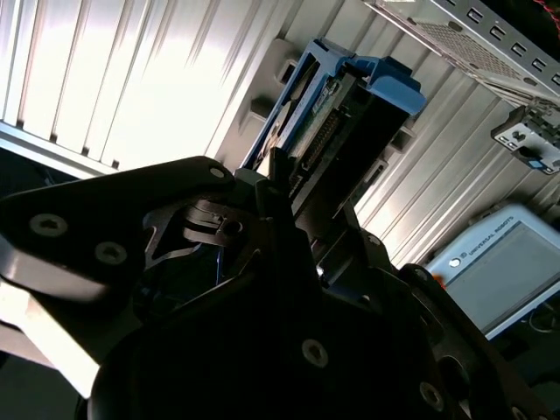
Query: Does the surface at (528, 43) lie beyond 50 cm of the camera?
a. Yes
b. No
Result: b. No
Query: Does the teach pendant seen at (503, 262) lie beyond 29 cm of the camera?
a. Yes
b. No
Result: a. Yes
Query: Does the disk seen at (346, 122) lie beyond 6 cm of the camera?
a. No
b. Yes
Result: b. Yes
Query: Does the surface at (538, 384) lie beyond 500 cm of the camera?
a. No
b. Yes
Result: a. No
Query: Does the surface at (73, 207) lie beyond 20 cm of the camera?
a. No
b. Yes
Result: a. No
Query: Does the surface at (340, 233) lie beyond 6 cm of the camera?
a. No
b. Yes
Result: b. Yes
